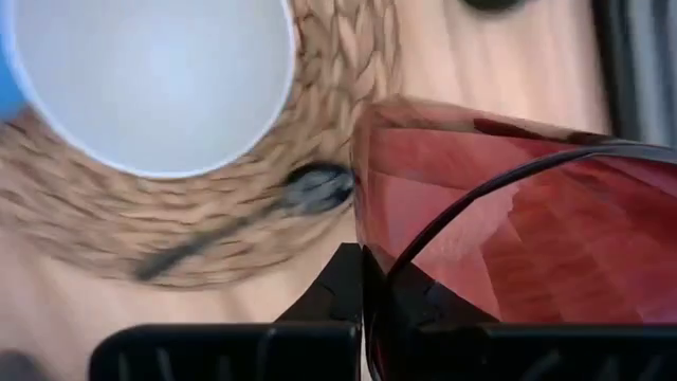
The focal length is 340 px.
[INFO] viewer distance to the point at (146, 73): 9.1 inches
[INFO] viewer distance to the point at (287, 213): 11.5 inches
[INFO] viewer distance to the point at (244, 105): 8.3 inches
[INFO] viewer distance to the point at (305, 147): 11.2 inches
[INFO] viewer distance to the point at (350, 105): 11.1 inches
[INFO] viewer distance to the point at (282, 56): 7.9 inches
